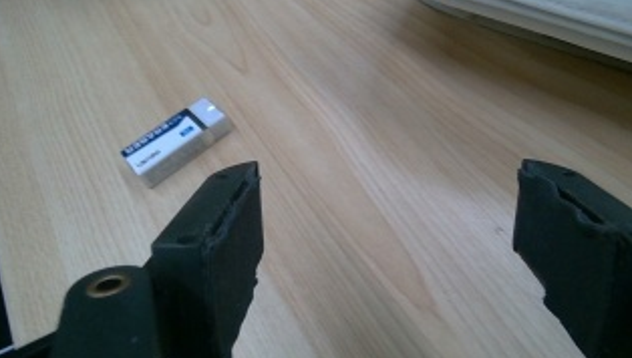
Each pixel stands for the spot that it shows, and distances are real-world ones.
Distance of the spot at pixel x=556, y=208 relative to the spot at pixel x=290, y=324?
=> 0.098 meters.
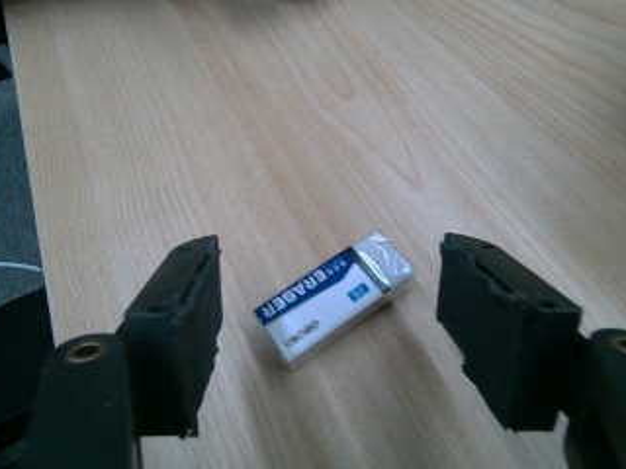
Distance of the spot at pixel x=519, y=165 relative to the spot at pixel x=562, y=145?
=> 0.018 meters.
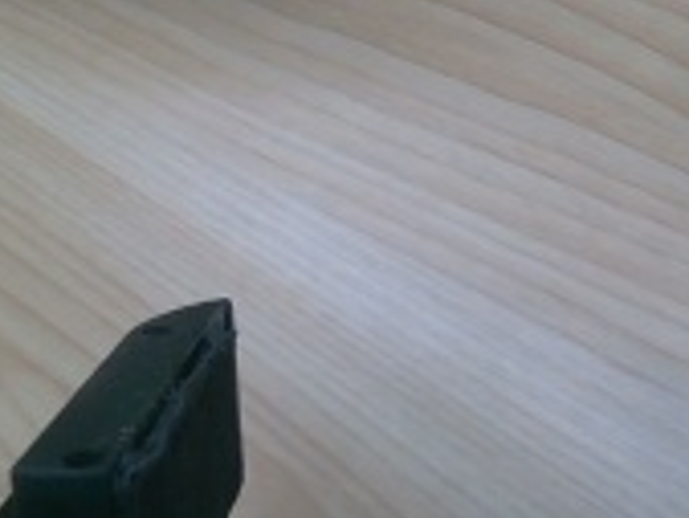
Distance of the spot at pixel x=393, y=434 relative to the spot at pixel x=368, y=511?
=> 0.013 meters.
